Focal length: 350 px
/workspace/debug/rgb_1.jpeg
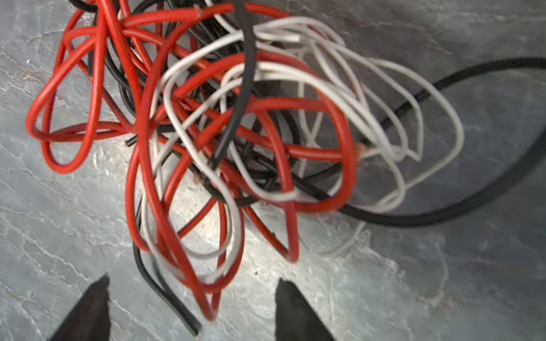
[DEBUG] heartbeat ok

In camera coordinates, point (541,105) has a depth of 15 centimeters.
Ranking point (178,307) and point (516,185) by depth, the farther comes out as point (178,307).
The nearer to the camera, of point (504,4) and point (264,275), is point (504,4).
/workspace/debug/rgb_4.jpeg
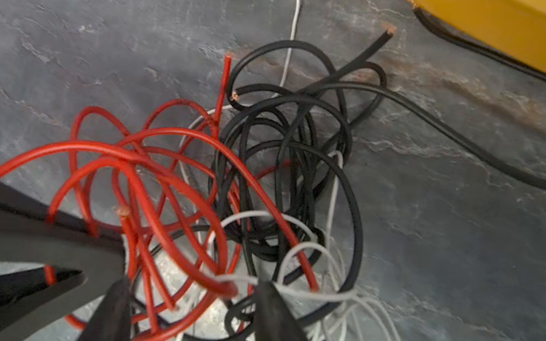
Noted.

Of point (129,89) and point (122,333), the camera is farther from point (129,89).
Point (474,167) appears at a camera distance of 20 centimeters.
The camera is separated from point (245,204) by 18 centimeters.
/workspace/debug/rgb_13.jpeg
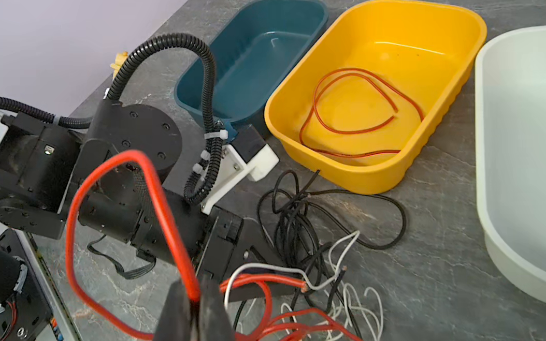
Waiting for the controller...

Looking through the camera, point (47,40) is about 62 centimeters away.
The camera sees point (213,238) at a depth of 29 centimeters.
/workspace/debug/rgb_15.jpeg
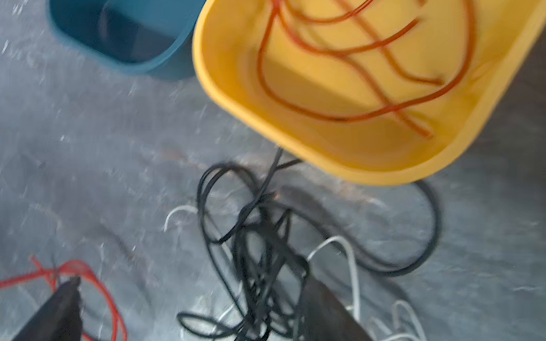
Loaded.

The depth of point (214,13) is 22 centimeters.
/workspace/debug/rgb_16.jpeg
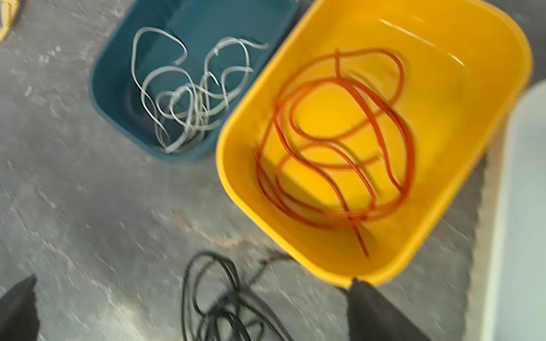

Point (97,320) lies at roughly 36 centimeters from the camera.
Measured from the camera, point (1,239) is 38 centimeters away.
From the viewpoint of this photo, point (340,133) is 36 centimeters away.
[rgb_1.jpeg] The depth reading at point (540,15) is 14 centimeters.
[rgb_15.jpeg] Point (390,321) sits 25 centimeters from the camera.
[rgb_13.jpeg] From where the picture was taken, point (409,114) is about 45 centimeters away.
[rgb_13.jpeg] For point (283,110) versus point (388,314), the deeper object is point (283,110).
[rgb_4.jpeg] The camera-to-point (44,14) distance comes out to 23 centimeters.
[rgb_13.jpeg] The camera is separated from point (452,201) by 40 centimeters.
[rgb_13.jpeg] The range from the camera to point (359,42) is 52 centimeters.
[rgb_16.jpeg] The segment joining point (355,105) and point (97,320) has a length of 33 centimeters.
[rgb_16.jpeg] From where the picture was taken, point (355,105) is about 37 centimeters away.
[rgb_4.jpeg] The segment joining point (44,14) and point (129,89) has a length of 10 centimeters.
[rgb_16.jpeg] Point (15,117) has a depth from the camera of 41 centimeters.
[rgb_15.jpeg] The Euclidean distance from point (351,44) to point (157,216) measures 20 centimeters.
